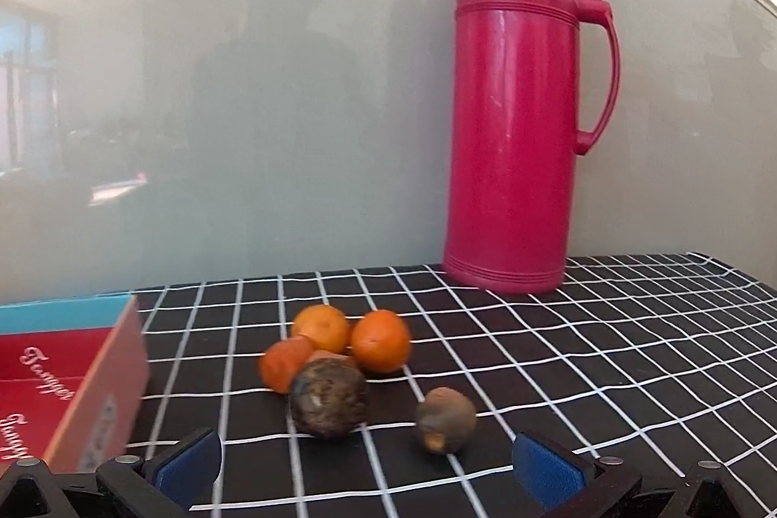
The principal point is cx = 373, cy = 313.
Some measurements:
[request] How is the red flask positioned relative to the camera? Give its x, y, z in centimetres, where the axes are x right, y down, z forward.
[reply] 13.5, -16.7, 36.8
